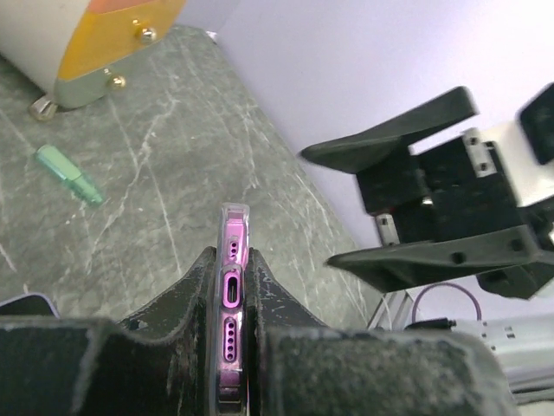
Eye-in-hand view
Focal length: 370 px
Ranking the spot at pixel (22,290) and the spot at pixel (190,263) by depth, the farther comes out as the spot at pixel (190,263).
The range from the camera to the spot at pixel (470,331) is 52.1 cm.
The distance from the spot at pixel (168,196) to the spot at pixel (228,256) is 40.2 cm.
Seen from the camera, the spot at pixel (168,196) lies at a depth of 50.1 cm.
